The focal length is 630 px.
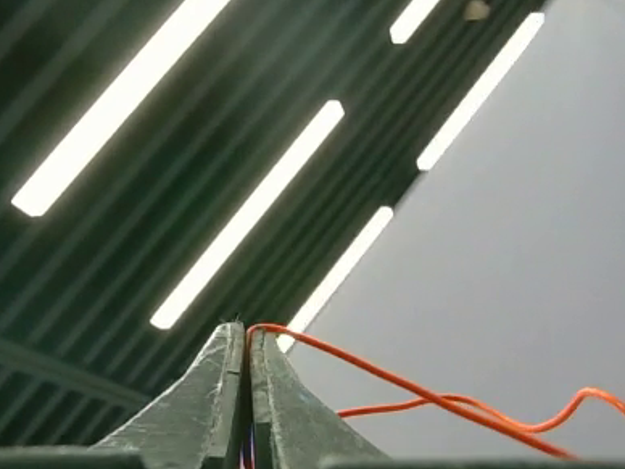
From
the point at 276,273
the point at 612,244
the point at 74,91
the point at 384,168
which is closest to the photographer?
the point at 612,244

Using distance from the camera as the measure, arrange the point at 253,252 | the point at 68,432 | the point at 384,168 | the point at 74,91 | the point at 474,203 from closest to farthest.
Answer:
the point at 474,203 < the point at 74,91 < the point at 68,432 < the point at 253,252 < the point at 384,168

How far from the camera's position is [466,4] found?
8.357 feet

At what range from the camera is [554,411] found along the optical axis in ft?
2.191

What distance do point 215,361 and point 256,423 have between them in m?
0.029

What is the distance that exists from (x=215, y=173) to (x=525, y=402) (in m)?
1.421

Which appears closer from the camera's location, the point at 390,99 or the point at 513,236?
the point at 513,236

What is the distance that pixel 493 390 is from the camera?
2.272 feet

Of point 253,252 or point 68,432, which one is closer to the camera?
point 68,432

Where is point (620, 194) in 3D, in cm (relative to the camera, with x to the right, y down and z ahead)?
(34.3, -4.4, 73.8)

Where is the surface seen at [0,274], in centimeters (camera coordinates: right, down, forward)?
(-78.2, 10.1, 151.6)

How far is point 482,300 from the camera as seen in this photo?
0.734 meters

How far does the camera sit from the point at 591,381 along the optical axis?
2.198 ft

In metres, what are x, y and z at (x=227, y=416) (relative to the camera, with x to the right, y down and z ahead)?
(-0.012, 0.025, 0.086)

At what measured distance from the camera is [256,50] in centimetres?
184.6

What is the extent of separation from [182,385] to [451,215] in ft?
2.340

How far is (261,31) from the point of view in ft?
5.979

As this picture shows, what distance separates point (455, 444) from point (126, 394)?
166.7cm

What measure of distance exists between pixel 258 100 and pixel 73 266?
74.4 centimetres

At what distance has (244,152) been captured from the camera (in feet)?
6.560

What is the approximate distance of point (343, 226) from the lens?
8.630 feet

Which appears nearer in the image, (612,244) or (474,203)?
(612,244)

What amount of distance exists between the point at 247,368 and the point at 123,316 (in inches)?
75.93
